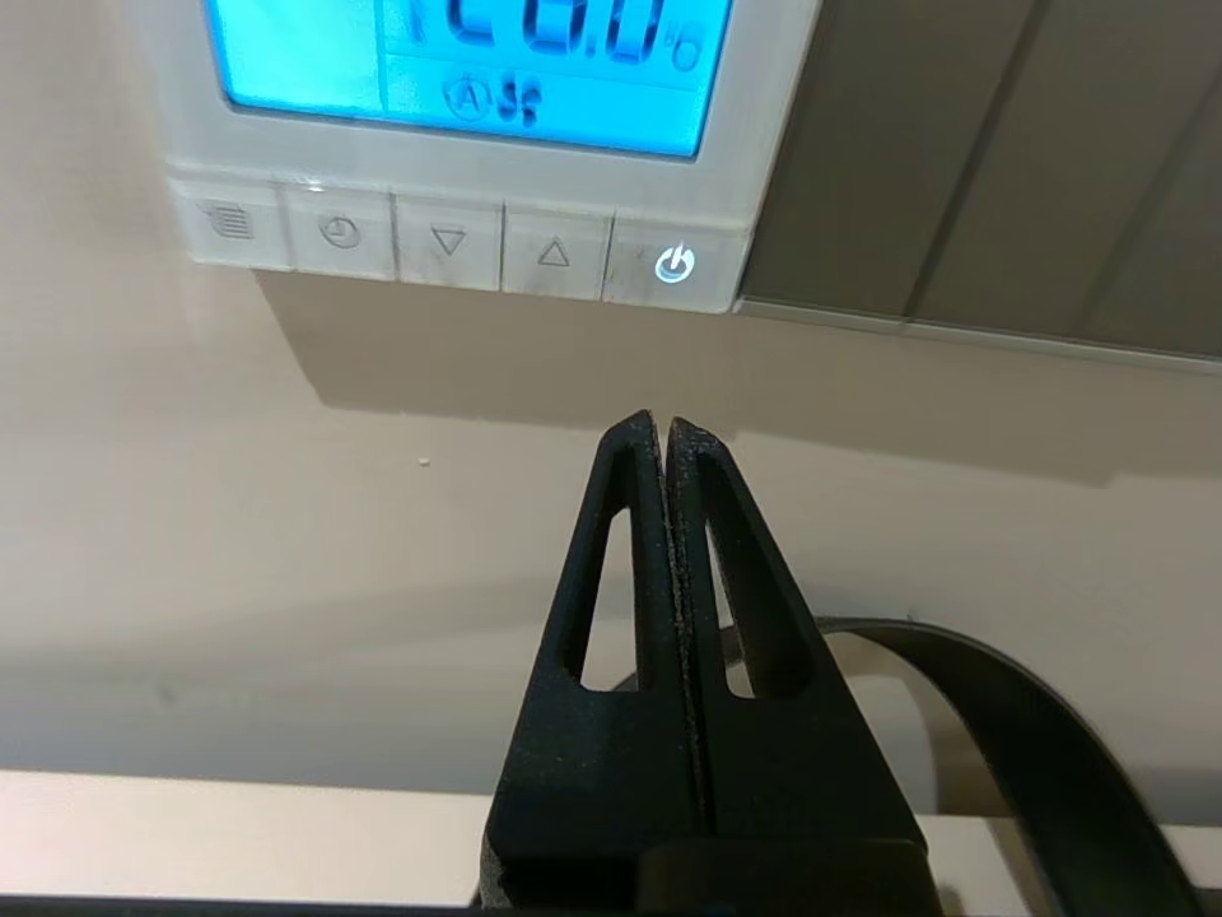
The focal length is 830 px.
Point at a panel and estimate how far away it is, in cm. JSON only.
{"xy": [772, 126], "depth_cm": 11.2}
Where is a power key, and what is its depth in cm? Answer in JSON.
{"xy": [676, 263], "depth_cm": 12.6}
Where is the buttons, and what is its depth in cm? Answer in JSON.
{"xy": [448, 240], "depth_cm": 12.3}
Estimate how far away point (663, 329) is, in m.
0.156
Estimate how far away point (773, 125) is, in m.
0.111
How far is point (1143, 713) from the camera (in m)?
0.267
